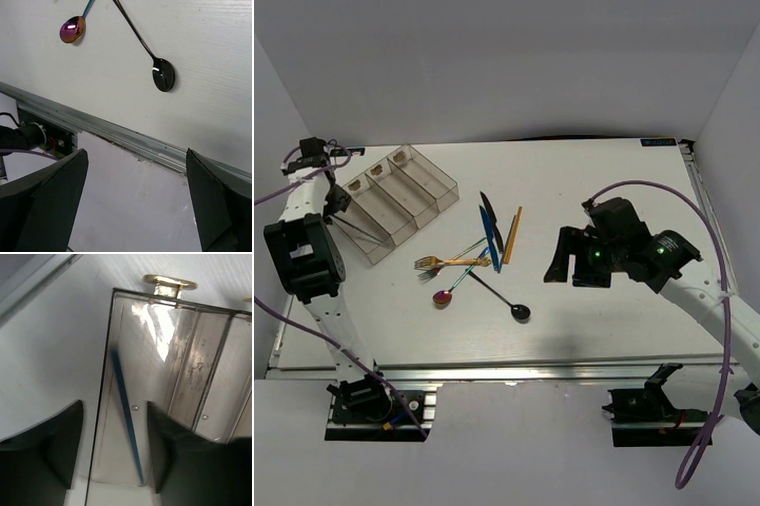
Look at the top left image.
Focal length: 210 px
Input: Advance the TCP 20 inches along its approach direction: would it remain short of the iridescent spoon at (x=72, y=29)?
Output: No.
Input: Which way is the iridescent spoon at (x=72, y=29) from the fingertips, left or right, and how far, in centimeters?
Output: 12.4 left
